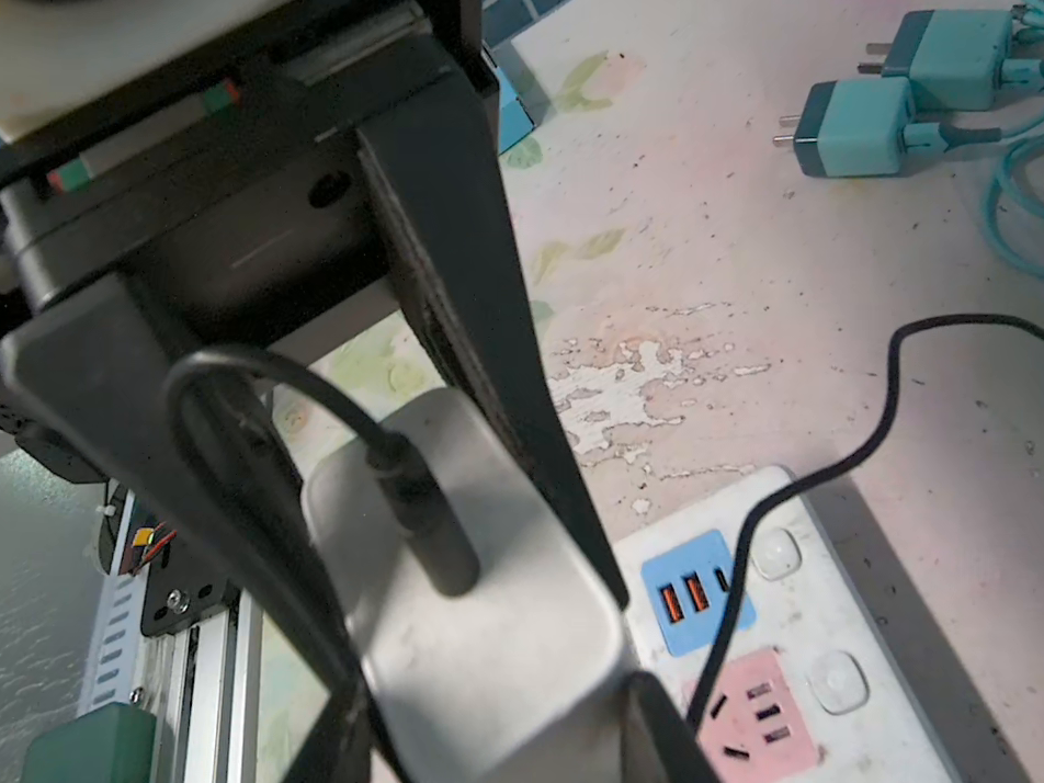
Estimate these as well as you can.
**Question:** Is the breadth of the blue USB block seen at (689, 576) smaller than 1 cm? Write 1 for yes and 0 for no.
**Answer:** 0

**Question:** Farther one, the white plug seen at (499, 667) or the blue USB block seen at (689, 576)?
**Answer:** The blue USB block

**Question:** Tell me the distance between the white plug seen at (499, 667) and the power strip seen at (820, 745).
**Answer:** 19 cm

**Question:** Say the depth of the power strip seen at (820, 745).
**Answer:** 23 cm

